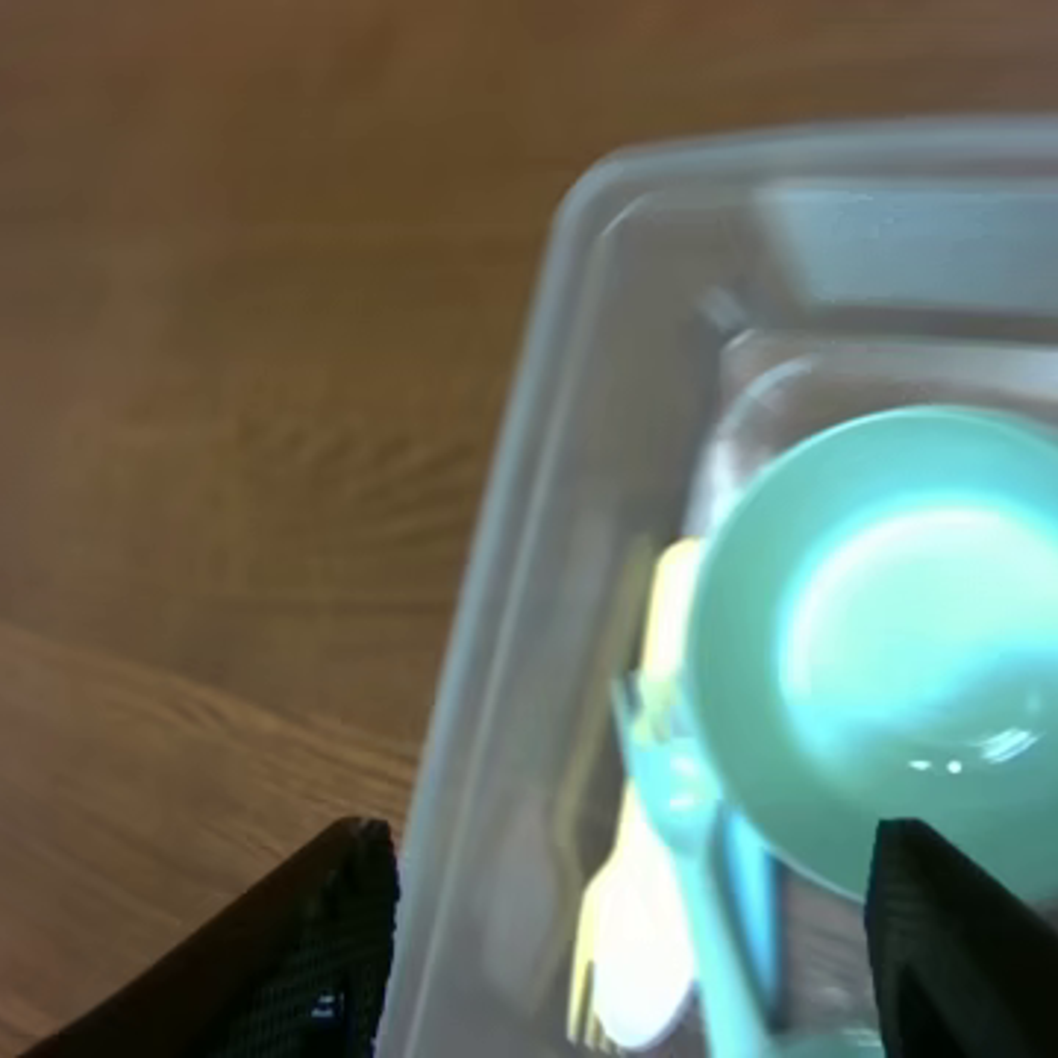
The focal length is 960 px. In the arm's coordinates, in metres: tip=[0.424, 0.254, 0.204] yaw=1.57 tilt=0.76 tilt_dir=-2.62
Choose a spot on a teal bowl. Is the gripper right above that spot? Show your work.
Teal bowl: pixel (953, 627)
Going straight down, the gripper lands at: (913, 786)
Error right in the picture ~ 0.013 m
Error up in the picture ~ 0.043 m
Picture right, in the arm's axes = (cos(yaw), sin(yaw)) = (cos(1.57), sin(1.57)) = (0.001, 1.000)
Picture up, in the arm's axes = (-sin(yaw), cos(yaw)) = (-1.000, 0.001)
Move = error right * picture right + error up * picture up = 0.013 * (0.001, 1.000) + 0.043 * (-1.000, 0.001) = (-0.043, 0.013) m
New position = tip + move = (0.424, 0.254) + (-0.043, 0.013) = (0.381, 0.267) m
Length of the move = sqrt((-0.043)**2 + 0.013**2) = 0.045 m
Lined up (within 0.02 m)? 0.045 >= 0.02, so no
